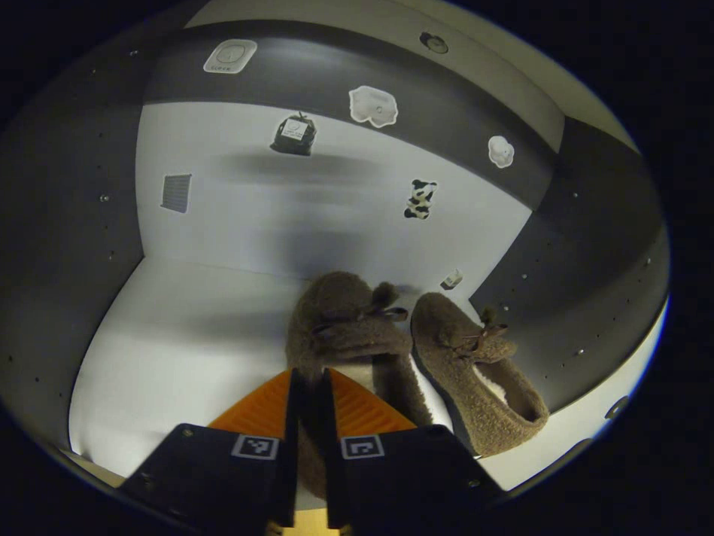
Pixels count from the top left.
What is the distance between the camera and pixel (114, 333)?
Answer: 110 mm
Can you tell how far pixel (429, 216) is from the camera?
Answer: 253 mm
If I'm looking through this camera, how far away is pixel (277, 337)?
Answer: 190 mm
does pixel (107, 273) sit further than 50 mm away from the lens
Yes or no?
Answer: yes
